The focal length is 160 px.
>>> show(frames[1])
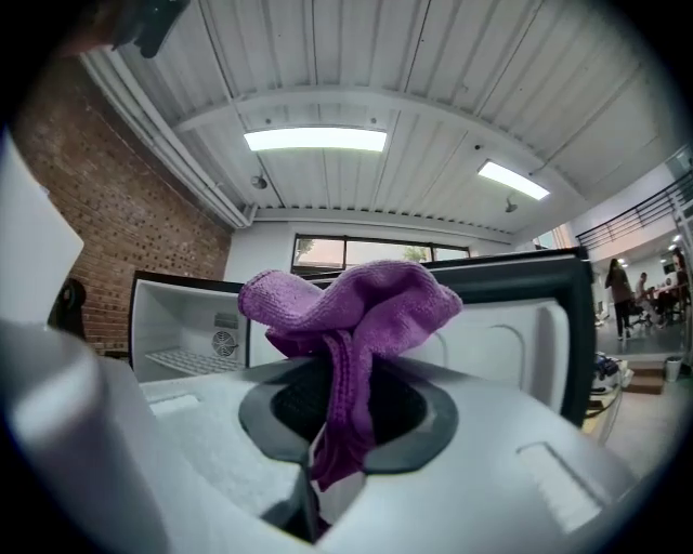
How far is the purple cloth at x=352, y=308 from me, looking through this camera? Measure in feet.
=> 0.3
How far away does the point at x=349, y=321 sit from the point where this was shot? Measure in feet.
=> 0.3
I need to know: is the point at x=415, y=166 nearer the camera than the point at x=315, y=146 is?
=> No
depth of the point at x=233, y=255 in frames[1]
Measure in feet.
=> 7.7
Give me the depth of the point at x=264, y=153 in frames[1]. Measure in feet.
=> 4.8
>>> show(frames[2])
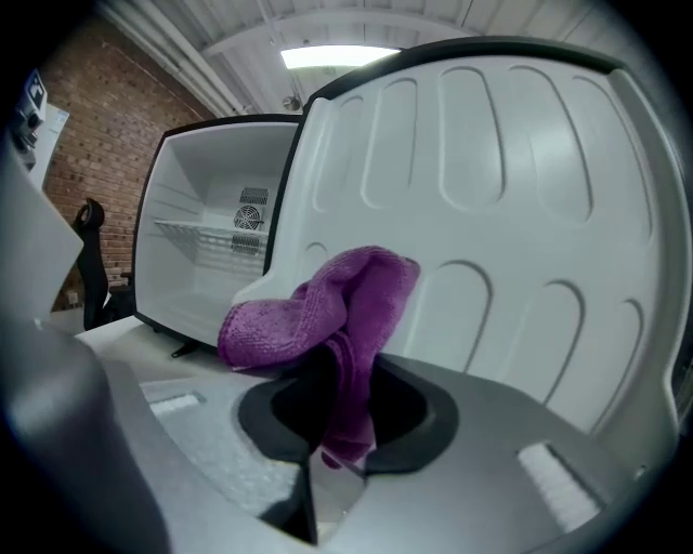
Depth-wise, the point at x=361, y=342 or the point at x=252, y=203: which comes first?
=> point at x=361, y=342
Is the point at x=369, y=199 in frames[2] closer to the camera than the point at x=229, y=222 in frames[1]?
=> Yes
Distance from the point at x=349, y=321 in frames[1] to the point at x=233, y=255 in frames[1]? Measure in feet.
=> 9.8
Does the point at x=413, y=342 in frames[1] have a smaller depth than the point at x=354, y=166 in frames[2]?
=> Yes
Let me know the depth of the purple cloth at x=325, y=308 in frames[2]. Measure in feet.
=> 0.3
